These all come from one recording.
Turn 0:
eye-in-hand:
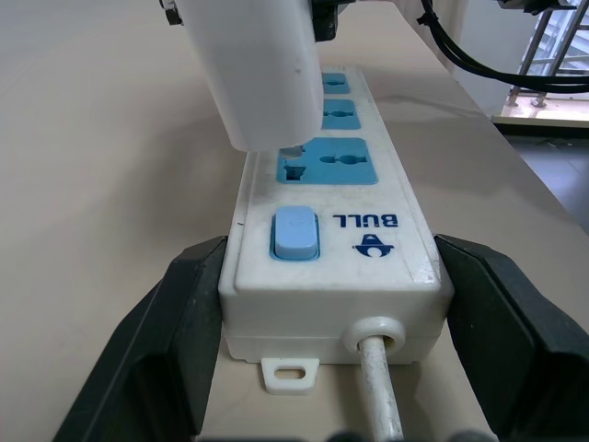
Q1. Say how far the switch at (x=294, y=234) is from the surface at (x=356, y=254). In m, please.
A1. 0.016 metres.

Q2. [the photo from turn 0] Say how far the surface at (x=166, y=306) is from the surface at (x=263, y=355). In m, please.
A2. 0.043 metres.

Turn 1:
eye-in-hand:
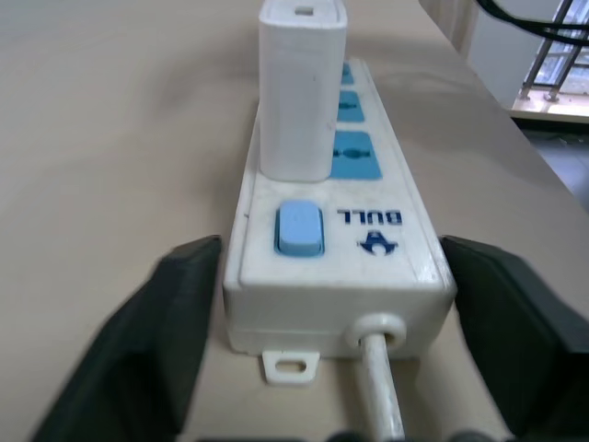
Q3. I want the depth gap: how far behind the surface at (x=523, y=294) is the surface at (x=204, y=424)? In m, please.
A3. 0.024 metres.

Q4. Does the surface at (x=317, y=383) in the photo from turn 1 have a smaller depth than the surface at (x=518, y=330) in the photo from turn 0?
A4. No.

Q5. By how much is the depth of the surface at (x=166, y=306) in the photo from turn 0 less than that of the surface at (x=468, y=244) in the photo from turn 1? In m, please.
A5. 0.025 metres.

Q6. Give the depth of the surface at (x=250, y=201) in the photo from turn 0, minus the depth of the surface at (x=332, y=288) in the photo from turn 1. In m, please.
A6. 0.021 metres.

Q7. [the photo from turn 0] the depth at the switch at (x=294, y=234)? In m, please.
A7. 0.093 metres.

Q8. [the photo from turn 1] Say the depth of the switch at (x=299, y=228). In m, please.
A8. 0.096 metres.

